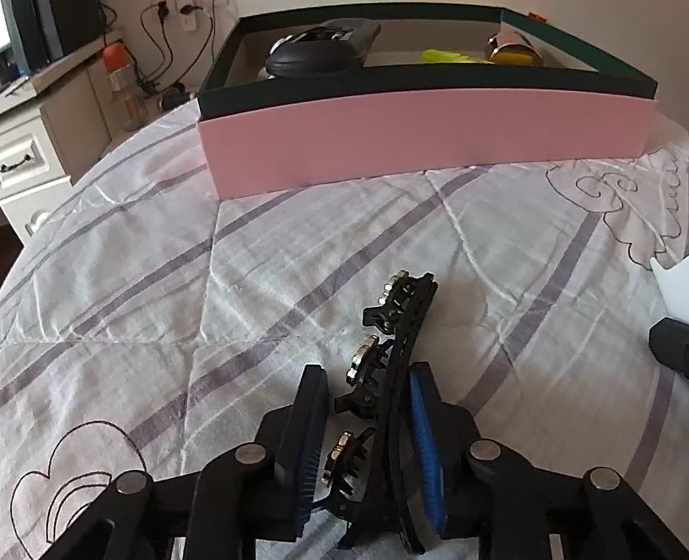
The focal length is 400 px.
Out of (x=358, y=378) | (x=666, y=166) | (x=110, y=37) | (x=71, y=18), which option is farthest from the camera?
(x=110, y=37)

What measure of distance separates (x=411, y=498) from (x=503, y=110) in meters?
0.184

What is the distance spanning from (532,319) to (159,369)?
13.3 centimetres

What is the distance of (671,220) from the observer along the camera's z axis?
0.164m

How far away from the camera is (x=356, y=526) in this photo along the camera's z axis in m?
0.087

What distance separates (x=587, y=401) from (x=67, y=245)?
0.805 ft

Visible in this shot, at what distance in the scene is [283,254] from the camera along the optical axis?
16.4cm

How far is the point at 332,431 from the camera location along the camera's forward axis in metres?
0.111

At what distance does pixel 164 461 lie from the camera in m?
0.103

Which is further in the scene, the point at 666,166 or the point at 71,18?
the point at 71,18

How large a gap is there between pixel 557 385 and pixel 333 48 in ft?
0.530

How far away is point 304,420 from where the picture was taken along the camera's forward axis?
0.090 m

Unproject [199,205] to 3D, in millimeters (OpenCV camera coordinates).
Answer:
(-75, -38, 194)

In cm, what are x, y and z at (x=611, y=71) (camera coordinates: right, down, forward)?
(19.5, -15.4, 21.4)

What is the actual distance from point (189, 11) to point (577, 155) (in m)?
1.241

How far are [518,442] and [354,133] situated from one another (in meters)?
0.151

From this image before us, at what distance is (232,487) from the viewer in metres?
0.067

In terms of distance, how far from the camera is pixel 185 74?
111.4 centimetres

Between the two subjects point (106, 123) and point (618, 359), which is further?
point (106, 123)

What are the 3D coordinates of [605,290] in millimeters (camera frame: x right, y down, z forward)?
(106, 5, 138)

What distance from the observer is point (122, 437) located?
0.108m

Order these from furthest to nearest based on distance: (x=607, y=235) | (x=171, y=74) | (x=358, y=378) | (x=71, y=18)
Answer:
(x=171, y=74) > (x=71, y=18) > (x=607, y=235) > (x=358, y=378)

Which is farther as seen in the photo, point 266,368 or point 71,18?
point 71,18
